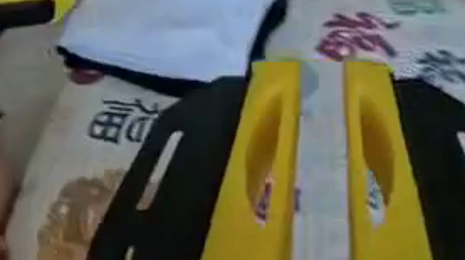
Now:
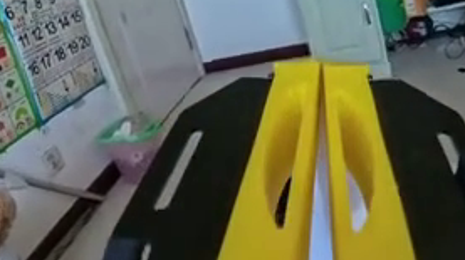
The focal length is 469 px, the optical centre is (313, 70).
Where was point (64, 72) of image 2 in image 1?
out of view
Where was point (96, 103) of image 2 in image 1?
out of view
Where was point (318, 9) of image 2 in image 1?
out of view
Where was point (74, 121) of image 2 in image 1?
out of view
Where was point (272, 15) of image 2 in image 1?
out of view
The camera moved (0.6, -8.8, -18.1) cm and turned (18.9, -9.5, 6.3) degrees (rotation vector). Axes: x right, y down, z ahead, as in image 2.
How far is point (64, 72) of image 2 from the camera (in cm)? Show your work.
Same point in image 1: out of view, so can't triangulate
Estimated depth: about 186.7 cm
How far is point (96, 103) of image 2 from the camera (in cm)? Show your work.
Same point in image 1: out of view, so can't triangulate
Estimated depth: about 205.1 cm
